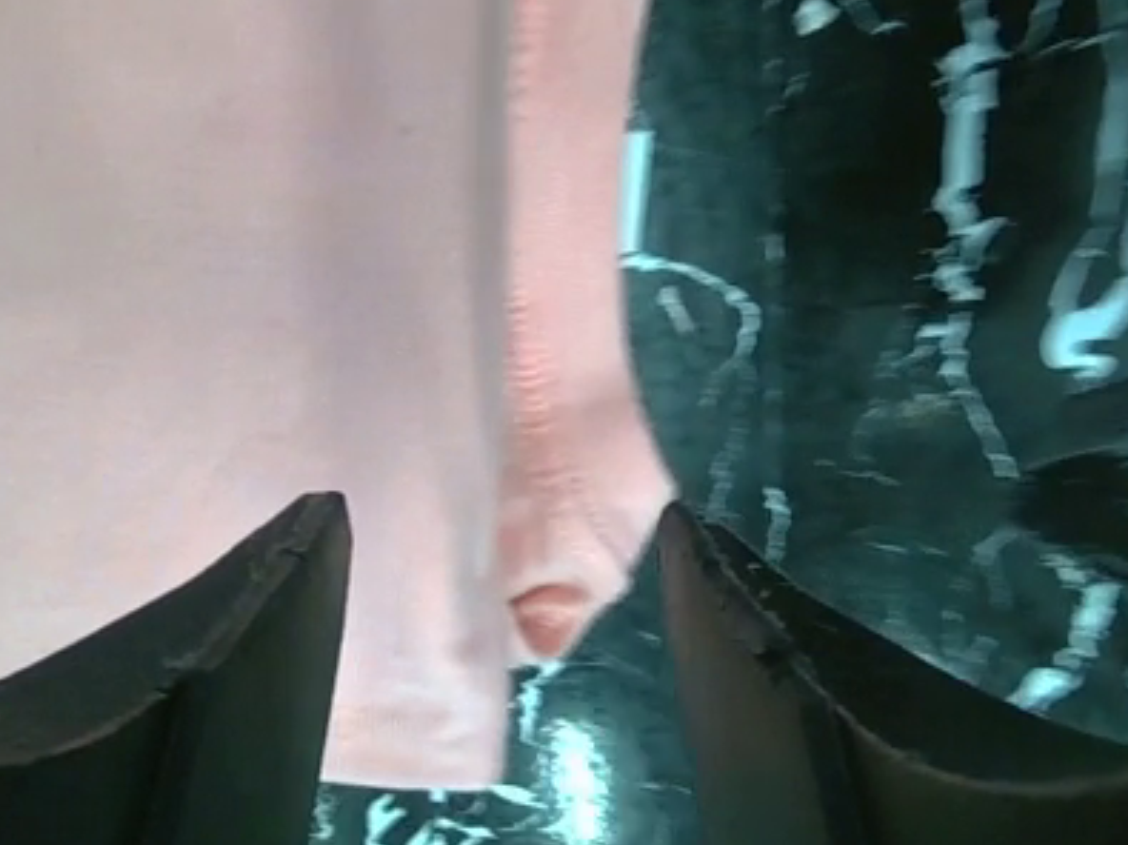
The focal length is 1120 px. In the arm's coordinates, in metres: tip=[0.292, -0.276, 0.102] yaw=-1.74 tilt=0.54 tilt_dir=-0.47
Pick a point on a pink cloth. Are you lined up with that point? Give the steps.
Pink cloth: at (87, 198)
Spot straight below the gripper: (440, 362)
Offset right in the picture ≈ -0.062 m
Offset up in the picture ≈ 0.033 m
Picture right, in the arm's axes = (cos(yaw), sin(yaw)) = (cos(-1.74), sin(-1.74)) = (-0.168, -0.986)
Picture up, in the arm's axes = (-sin(yaw), cos(yaw)) = (0.986, -0.168)
Move = offset right · picture right + offset up · picture up = -0.062 · (-0.168, -0.986) + 0.033 · (0.986, -0.168) = (0.043, 0.056) m
Goal = tip + move = (0.292, -0.276) + (0.043, 0.056) = (0.335, -0.220) m
Length of the move = √(0.043² + 0.056²) = 0.071 m
Lined up (within 0.02 m)? 0.071 ≥ 0.02, so no
